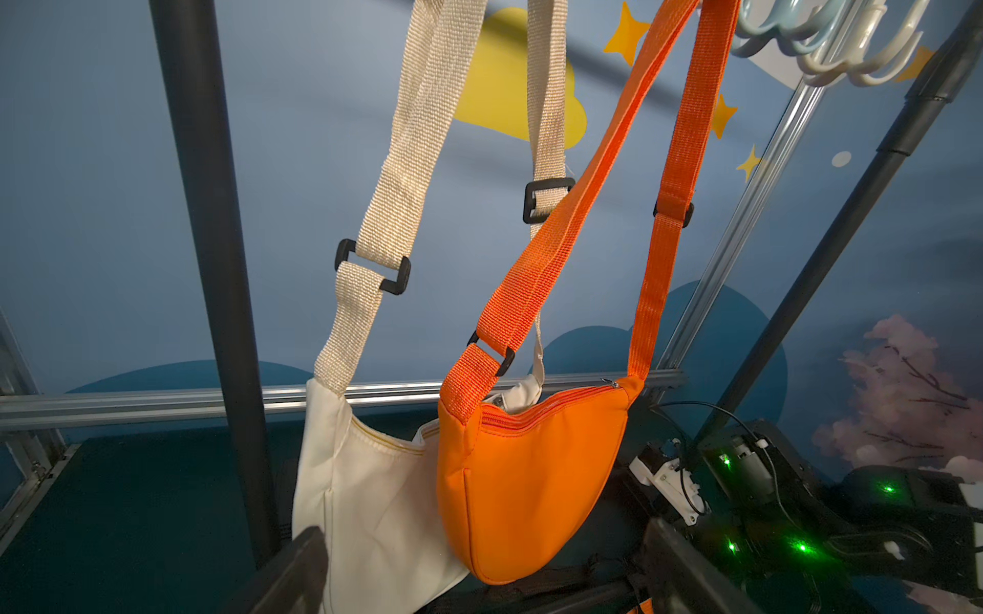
1. Lateral shift needed to align the end effector with the orange bag seen at (526, 478)? No need to be exact.
25 mm to the right
2. If we only count the gripper's forward direction, how far is the orange bag seen at (526, 478) from the fingertips? No need to be exact.
89 mm
